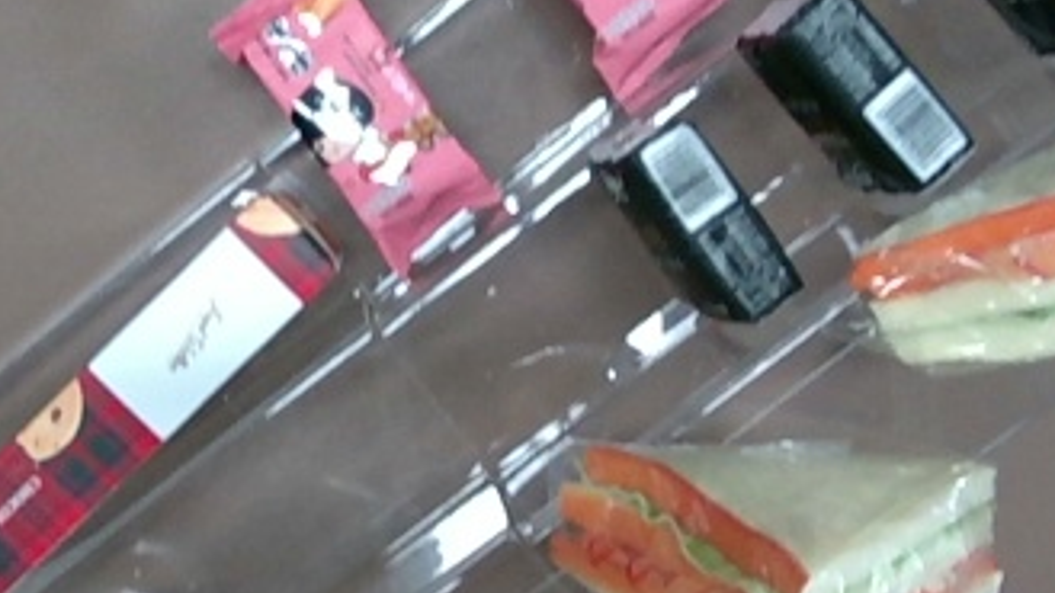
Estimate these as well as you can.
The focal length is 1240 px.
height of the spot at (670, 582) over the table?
21 centimeters
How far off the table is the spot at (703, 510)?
21 centimeters
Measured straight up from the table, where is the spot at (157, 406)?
11 centimeters
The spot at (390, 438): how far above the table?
0 centimeters
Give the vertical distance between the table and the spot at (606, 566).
18 centimeters
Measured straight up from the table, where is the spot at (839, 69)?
14 centimeters
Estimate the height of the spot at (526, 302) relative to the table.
0 centimeters
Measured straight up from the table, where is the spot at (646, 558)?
20 centimeters
